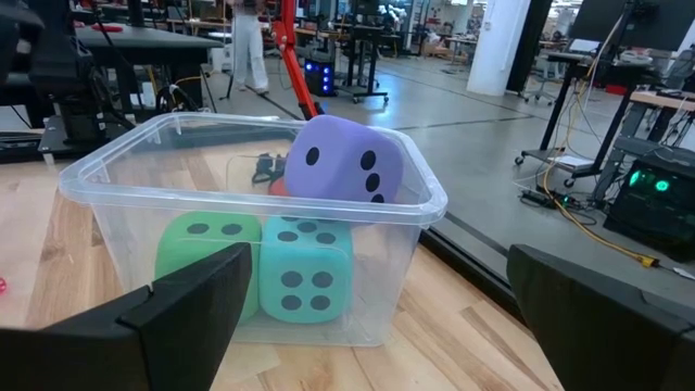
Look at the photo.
Input: If this picture were rotated 180 degrees, would the green die located at (196, 243) end up to the left or right of the purple-blue die located at (344, 161)?
Output: Right
Input: If you edit the photo so the green die located at (196, 243) and the cyan die located at (304, 268) trade places, would the green die located at (196, 243) then be on the right or left of the cyan die located at (304, 268)?
Output: Right
